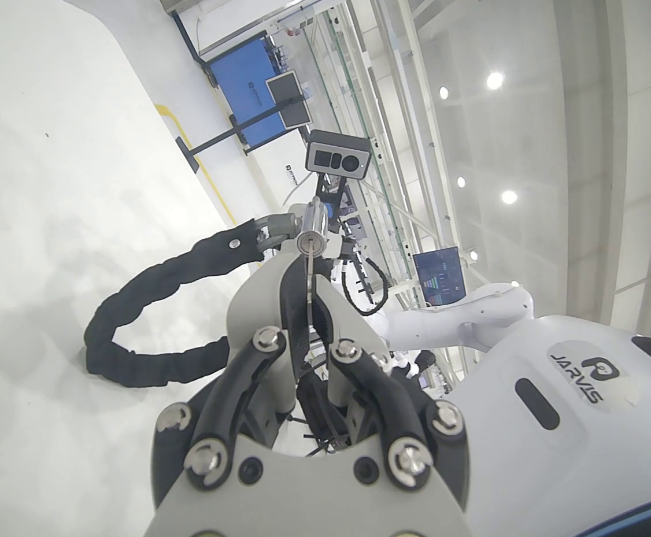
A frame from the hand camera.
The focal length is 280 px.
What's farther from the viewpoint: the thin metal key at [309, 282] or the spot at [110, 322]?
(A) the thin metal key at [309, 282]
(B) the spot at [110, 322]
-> B
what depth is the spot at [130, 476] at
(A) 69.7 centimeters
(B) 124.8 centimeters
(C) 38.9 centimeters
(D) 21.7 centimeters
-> D
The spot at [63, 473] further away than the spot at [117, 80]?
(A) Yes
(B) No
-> B
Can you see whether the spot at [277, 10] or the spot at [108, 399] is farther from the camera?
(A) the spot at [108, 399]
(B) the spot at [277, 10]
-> B
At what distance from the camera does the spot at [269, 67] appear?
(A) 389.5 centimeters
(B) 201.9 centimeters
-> A
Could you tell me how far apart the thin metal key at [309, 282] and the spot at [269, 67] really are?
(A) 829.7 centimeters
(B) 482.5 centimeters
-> B
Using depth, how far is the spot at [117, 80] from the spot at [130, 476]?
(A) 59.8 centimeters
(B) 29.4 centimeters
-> A
